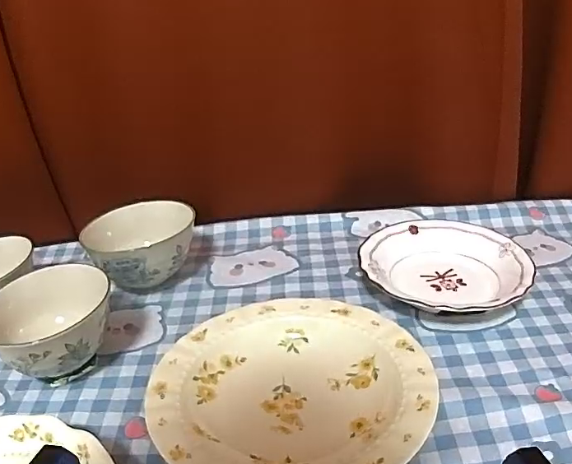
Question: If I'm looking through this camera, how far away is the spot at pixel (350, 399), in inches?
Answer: Approx. 13.9 in

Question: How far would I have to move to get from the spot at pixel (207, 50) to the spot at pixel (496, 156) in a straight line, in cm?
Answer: Approx. 38.0 cm

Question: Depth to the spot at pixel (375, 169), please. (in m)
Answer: Approx. 0.631 m

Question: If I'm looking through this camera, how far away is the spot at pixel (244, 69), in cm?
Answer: Approx. 56.5 cm

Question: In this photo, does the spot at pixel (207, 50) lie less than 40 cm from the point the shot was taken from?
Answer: No

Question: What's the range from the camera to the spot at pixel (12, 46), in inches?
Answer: Approx. 20.5 in

